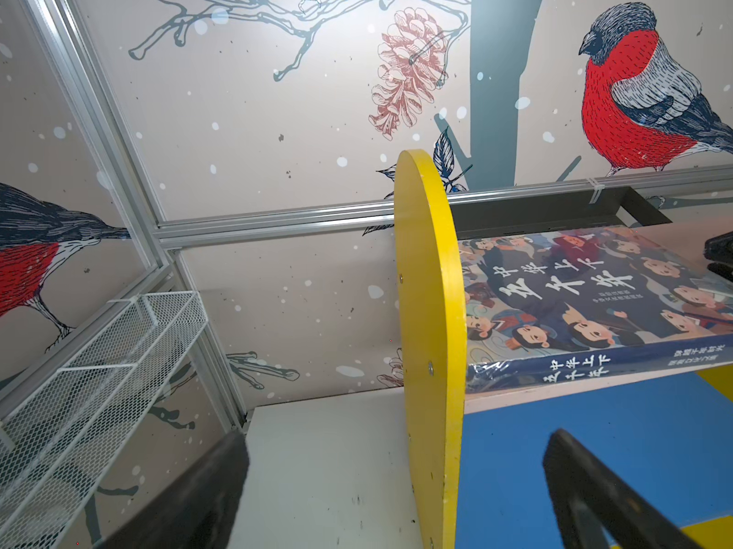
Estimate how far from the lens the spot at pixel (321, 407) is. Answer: 71.3 centimeters
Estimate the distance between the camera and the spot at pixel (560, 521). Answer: 8.3 centimeters
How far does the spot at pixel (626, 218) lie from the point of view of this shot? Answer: 49.9 centimeters
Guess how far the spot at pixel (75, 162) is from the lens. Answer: 43.9 centimeters
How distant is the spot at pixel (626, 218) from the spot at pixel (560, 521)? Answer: 60.1 centimeters
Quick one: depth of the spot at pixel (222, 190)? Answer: 53.2 centimeters
